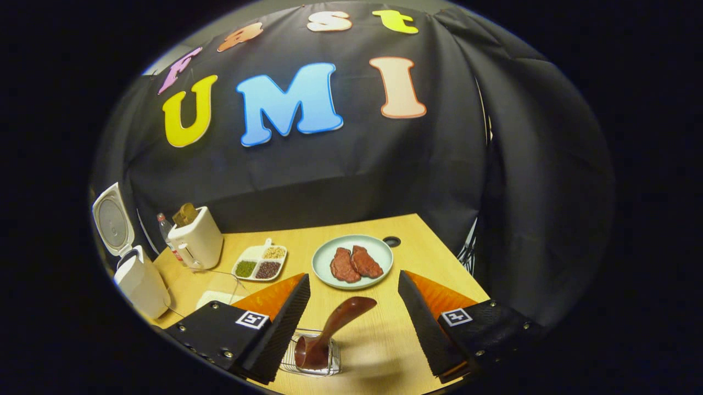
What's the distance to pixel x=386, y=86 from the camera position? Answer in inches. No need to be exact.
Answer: 18 in.
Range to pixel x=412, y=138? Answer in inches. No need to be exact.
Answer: Looks like 21 in.
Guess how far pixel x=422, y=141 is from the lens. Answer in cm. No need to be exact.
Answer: Somewhere near 54 cm.
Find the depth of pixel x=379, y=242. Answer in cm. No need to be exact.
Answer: It's 44 cm away.
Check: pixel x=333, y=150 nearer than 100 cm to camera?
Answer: yes
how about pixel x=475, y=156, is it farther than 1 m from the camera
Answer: no
